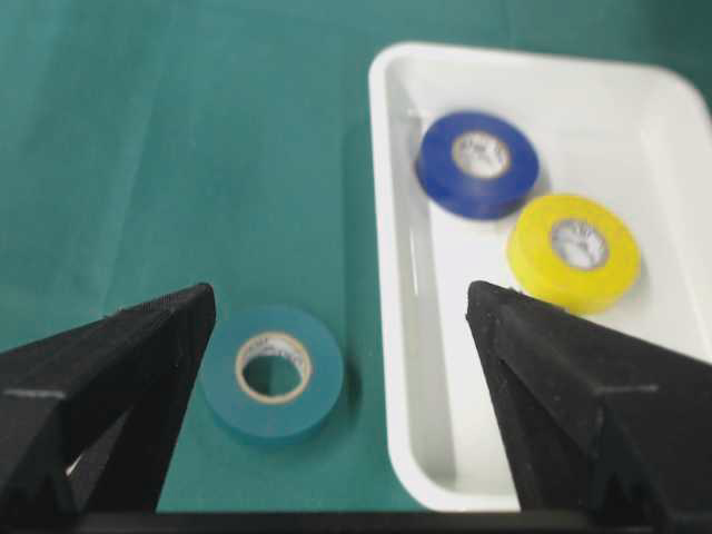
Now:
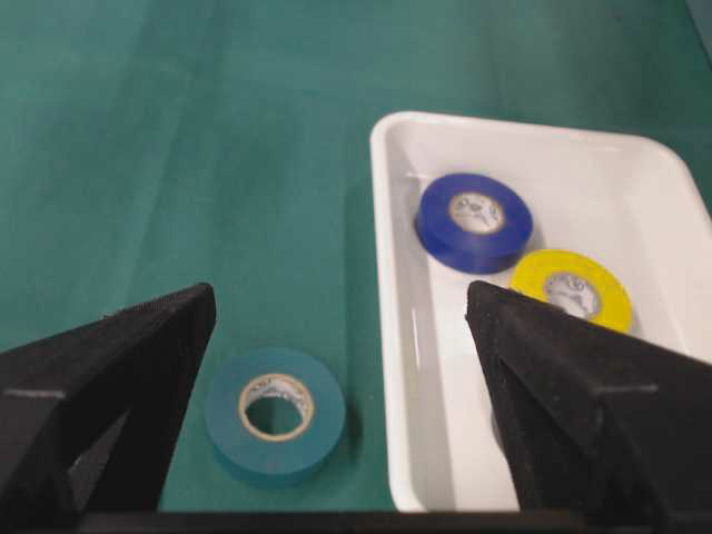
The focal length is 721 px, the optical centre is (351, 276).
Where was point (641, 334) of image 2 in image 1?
[648, 281]
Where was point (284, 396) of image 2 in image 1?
[282, 355]
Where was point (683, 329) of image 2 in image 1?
[692, 276]
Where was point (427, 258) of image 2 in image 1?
[428, 204]
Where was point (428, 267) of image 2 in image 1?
[429, 214]
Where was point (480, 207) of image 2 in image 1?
[484, 148]
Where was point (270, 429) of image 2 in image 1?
[268, 390]
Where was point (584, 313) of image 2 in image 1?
[590, 262]
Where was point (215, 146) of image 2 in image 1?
[204, 83]
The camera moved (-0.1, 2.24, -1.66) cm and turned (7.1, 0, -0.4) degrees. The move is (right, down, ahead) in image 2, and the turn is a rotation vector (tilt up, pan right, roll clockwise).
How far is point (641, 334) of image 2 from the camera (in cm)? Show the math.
Match in image 1: (648, 281)
Lens distortion: small
Corrected for the turn = (648, 281) rotated by (-7.1, 0, 0.4) degrees = (650, 373)
Disparity in y = 373 - 334 = 39 px
Pixels from centre = 373 - 276 = 97 px
Depth = (focal length × move down - pixels from centre × move ahead) / disparity = (721 × 2.24 - 97 × (-1.66)) / 39 = (1615.04 - (-161.02)) / 39 = 1776.06 / 39 = 45.5 cm
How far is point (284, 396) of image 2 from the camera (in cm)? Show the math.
Match in image 1: (282, 355)
Lens distortion: small
Corrected for the turn = (282, 355) rotated by (-7.1, 0, 0.4) degrees = (280, 447)
Disparity in y = 447 - 396 = 51 px
Pixels from centre = 447 - 276 = 171 px
Depth = (focal length × move down - pixels from centre × move ahead) / disparity = (721 × 2.24 - 171 × (-1.66)) / 51 = (1615.04 - (-283.86)) / 51 = 1898.9 / 51 = 37.2 cm
